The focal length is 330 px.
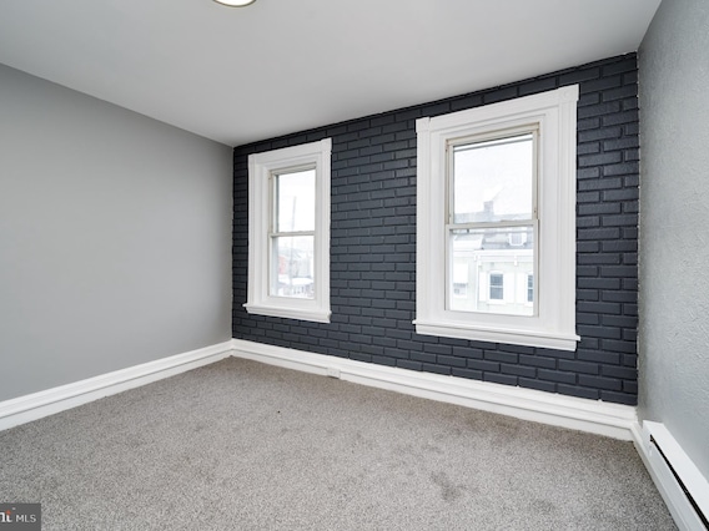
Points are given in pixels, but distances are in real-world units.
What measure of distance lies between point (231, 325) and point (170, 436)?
193cm

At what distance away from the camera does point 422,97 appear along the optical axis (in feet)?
9.09

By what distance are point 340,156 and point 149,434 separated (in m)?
2.73

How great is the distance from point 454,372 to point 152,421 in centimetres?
229

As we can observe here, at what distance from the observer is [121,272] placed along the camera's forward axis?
2.97 metres

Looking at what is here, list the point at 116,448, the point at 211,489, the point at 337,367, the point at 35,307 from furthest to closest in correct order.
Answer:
the point at 337,367, the point at 35,307, the point at 116,448, the point at 211,489

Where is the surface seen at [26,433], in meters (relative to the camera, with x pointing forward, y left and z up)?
(2.21, 2.16, -1.11)

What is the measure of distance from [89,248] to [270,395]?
6.30ft

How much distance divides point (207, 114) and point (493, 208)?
2.68 metres

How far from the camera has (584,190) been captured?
227 cm

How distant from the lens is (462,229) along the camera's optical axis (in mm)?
2787

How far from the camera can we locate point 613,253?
2.20 m

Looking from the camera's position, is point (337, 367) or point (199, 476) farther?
point (337, 367)

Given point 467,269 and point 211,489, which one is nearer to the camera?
point 211,489

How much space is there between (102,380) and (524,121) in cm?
395

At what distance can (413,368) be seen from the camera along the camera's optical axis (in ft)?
9.55

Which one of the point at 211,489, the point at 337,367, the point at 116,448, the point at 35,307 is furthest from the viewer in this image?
the point at 337,367

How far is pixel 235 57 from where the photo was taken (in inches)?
87.7

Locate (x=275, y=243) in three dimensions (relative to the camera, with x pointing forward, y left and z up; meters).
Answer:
(3.92, 0.93, 0.26)

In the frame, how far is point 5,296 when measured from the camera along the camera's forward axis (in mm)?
2301

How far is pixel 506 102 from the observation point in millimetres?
2521

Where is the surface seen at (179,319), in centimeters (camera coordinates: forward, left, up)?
(344, 180, -56)

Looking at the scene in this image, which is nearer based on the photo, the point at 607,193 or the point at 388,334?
the point at 607,193
